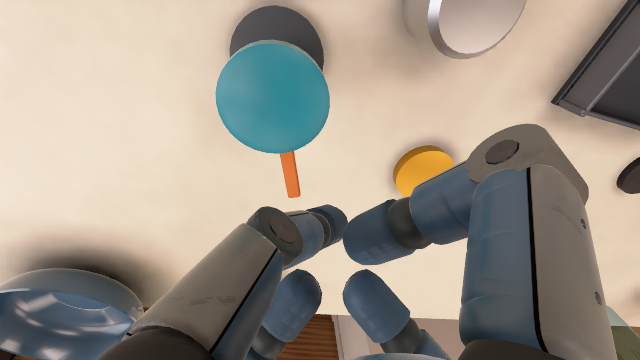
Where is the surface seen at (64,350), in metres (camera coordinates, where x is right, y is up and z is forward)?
(-0.357, -0.238, 0.386)

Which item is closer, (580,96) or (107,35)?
(107,35)

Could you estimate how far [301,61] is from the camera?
135 mm

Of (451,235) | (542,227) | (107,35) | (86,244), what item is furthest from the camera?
(86,244)

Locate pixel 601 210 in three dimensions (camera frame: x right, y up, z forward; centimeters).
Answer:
(40.5, -4.4, 39.6)

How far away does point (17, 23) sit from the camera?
20.0cm

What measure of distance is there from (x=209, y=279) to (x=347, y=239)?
2.36 inches

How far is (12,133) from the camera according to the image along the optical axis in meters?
0.245

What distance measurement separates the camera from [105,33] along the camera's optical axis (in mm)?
209

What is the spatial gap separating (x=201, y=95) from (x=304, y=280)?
0.195 m

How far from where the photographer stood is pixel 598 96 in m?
0.245

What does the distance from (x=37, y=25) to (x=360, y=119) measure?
0.262 metres

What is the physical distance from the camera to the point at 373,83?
9.95 inches

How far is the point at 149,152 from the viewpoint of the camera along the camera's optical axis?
0.270 m

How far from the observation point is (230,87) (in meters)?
0.138

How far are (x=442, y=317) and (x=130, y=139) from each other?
59.2 cm

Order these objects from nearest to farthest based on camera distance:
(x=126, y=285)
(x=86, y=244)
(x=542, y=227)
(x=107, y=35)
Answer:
(x=542, y=227) → (x=107, y=35) → (x=86, y=244) → (x=126, y=285)

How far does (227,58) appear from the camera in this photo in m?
0.228

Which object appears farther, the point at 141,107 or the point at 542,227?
the point at 141,107

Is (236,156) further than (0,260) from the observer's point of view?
No

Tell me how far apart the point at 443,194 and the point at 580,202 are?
3.0 cm

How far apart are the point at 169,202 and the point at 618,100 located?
19.10 inches

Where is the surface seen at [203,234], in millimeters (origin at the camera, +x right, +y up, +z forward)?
(-145, -68, 343)
